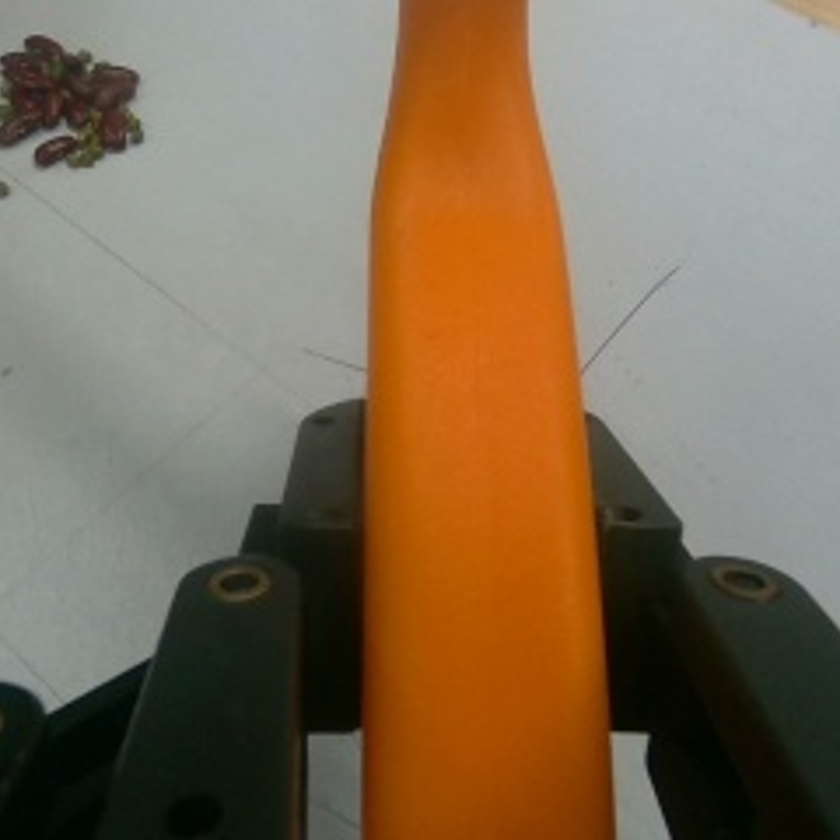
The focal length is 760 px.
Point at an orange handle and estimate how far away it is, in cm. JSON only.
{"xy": [484, 649], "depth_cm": 7.0}
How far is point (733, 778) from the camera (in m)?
0.061
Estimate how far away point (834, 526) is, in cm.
20.4
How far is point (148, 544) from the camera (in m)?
0.184
